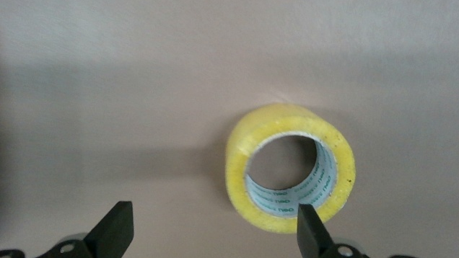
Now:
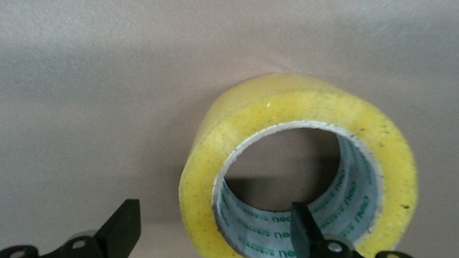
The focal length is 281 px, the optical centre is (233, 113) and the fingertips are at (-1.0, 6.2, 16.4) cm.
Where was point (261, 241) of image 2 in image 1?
[268, 203]
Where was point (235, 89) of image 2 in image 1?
[255, 112]
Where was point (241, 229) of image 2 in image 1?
[256, 195]
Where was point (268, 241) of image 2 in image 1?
[272, 204]
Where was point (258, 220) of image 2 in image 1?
[265, 193]
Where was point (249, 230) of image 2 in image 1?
[260, 197]
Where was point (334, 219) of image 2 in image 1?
[311, 191]
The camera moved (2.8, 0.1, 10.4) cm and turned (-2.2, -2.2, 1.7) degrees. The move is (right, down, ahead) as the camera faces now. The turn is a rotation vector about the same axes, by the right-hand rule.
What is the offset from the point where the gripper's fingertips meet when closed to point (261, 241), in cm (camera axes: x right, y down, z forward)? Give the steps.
In image 1: (268, 203)
Lens distortion: small
Without the rotation = (268, 203) rotated by (2.2, 2.2, -1.7) degrees = (281, 190)
Parallax in y = 190 - 241 = -51 px
Pixels from centre = 190 - 113 = 77 px
Depth = (focal length * move down - pixels from centre * move ahead) / parallax = (281 * 0.1 - 77 * 10.4) / (-51) = (28.1 - 800.8) / (-51) = -772.7 / (-51) = 15.2 cm
Right of the camera = (x - centre x) * depth / focal length = (261 - 233) * 15.2 / 281 = 1.5 cm
Down from the camera = (y - centre y) * depth / focal length = (241 - 113) * 15.2 / 281 = 6.9 cm
From the fingertips = (right, down, depth) - fingertips = (1.5, 6.9, 15.2) - (-1.0, 6.2, 16.4) = (2.5, 0.7, -1.2) cm
Would the fingertips close on that exact spot? maybe
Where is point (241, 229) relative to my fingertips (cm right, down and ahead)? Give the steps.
In image 1: (256, 195)
Lens distortion: small
Without the rotation = (256, 195) rotated by (2.2, 2.2, -1.7) degrees = (269, 183)
Parallax in y = 183 - 229 = -46 px
Pixels from centre = 183 - 113 = 70 px
Depth = (focal length * move down - pixels from centre * move ahead) / parallax = (281 * 0.1 - 70 * 10.4) / (-46) = (28.1 - 728) / (-46) = -699.9 / (-46) = 15.2 cm
Right of the camera = (x - centre x) * depth / focal length = (241 - 233) * 15.2 / 281 = 0.4 cm
Down from the camera = (y - centre y) * depth / focal length = (229 - 113) * 15.2 / 281 = 6.3 cm
From the fingertips = (right, down, depth) - fingertips = (0.4, 6.3, 15.2) - (-1.0, 6.2, 16.4) = (1.4, 0.1, -1.2) cm
Would the fingertips close on that exact spot? yes
